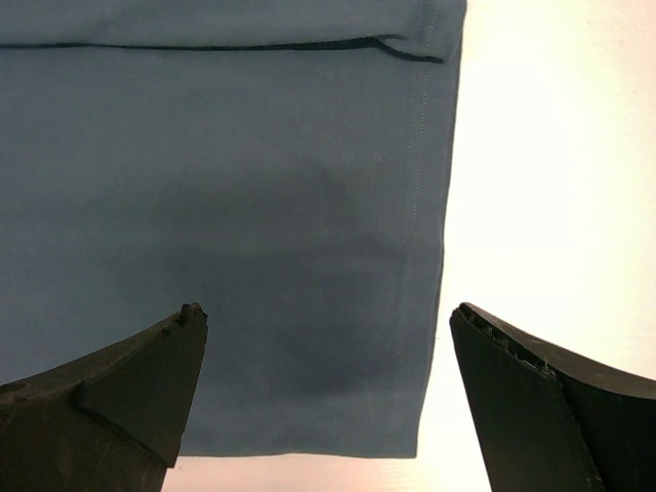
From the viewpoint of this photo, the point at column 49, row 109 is 21.3 centimeters away.
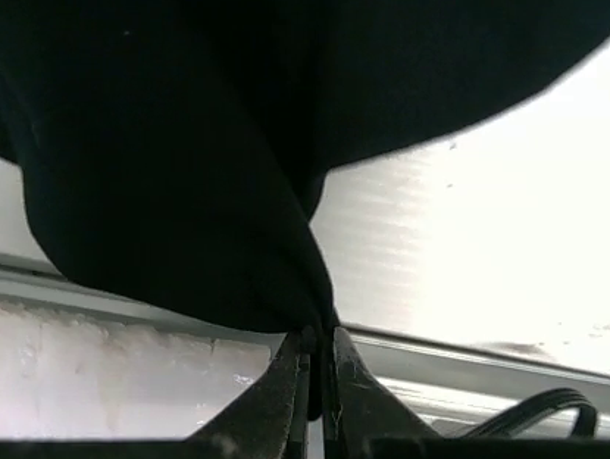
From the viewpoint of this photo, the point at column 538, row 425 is 18.7 centimeters away.
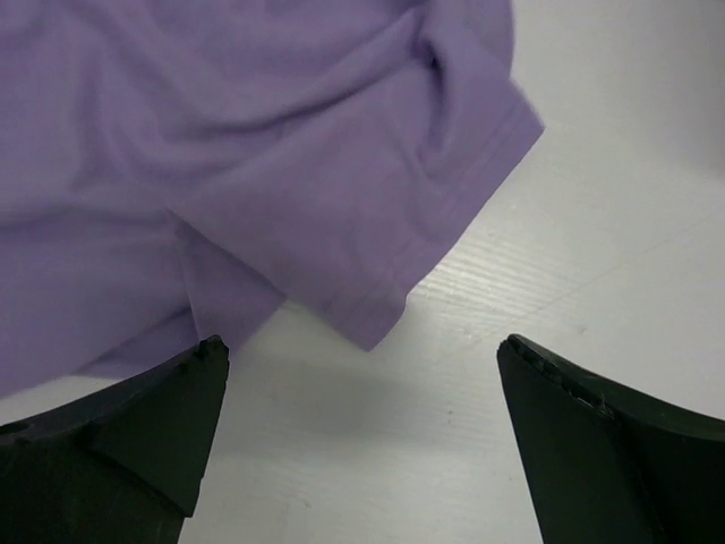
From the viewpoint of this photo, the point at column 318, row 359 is 21.9 centimeters away.
